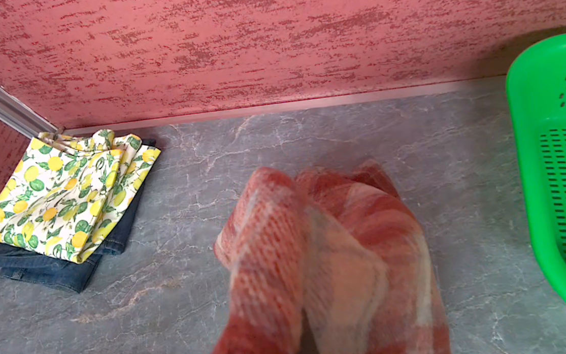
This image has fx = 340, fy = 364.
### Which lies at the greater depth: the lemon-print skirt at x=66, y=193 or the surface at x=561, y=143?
lemon-print skirt at x=66, y=193

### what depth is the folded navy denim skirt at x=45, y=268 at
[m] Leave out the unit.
0.494

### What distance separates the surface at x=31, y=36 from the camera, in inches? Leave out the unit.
19.2

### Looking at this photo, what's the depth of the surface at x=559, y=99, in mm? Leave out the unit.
390

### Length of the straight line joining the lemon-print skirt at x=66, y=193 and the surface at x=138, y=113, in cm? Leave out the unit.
19.2

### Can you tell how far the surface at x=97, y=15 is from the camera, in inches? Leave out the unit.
17.3

